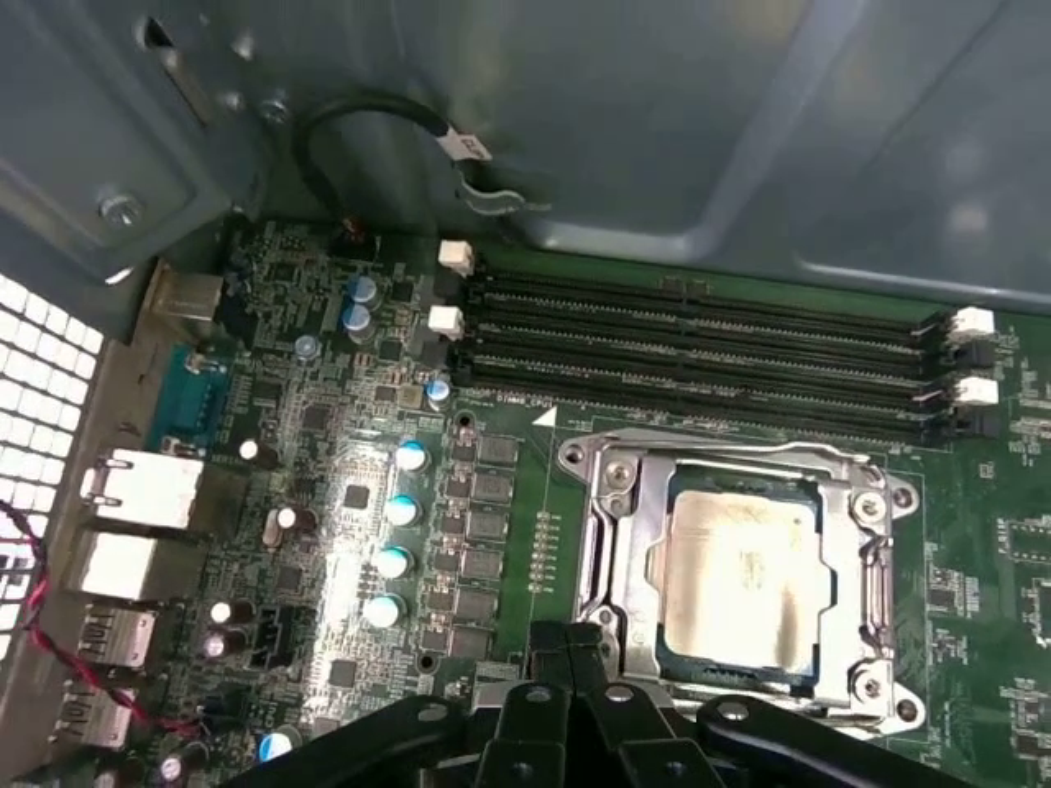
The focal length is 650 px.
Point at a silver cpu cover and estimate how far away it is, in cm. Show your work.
Position in the image: (739, 567)
Edges: (582, 569), (892, 594)
Size in the image = sqrt((892 - 582)**2 + (594 - 569)**2) = 311 px
True size ~ 8.3 cm
Distance = focal length * true size / size in the image = 650 * 8.3 / 311 = 17.3 cm
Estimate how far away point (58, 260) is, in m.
0.135
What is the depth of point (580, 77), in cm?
13.8
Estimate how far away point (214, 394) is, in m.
0.186
